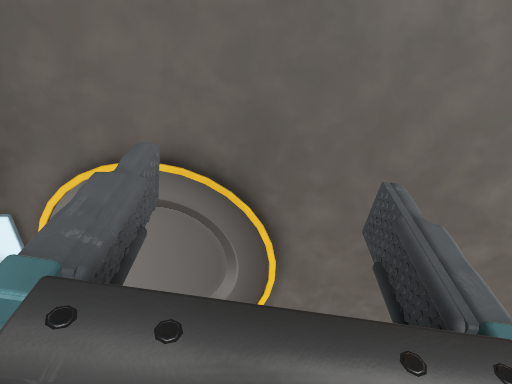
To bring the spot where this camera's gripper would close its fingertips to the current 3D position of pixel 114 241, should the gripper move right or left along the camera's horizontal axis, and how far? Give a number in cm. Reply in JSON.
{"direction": "left", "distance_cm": 4.7}

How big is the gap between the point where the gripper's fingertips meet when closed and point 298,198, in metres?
0.280

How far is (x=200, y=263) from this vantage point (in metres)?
0.481

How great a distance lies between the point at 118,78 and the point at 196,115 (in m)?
0.088

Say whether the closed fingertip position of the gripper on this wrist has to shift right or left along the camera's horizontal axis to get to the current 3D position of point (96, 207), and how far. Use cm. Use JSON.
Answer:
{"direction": "left", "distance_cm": 5.1}

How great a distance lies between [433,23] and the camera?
1.074ft

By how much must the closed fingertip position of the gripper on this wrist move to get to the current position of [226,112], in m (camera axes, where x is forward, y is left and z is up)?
(0.223, 0.037, 0.086)

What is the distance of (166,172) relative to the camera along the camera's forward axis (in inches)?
15.69

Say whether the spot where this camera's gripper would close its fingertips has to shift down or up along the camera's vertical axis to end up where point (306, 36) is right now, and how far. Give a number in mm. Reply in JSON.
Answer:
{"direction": "up", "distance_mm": 151}

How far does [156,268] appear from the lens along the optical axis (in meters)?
0.488

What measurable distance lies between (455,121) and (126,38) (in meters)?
0.354

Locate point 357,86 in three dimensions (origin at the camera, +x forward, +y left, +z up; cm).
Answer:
(35.9, -10.5, 10.9)

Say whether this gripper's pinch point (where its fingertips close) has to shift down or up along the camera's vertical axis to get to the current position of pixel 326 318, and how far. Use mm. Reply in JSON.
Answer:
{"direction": "down", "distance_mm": 25}

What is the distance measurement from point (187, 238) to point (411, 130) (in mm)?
303

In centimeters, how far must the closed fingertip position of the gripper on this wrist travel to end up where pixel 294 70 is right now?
23.6

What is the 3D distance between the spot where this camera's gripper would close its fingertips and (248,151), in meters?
0.251

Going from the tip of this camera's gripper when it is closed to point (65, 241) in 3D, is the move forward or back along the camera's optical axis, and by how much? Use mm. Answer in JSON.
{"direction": "back", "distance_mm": 68}

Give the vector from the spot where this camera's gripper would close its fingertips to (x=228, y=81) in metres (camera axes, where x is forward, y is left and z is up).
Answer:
(0.206, 0.034, 0.114)

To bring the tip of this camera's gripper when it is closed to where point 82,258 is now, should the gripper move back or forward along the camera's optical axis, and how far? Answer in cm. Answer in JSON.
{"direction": "back", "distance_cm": 7.0}

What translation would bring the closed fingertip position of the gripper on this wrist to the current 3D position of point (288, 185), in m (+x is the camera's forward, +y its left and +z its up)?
(0.267, -0.034, 0.007)
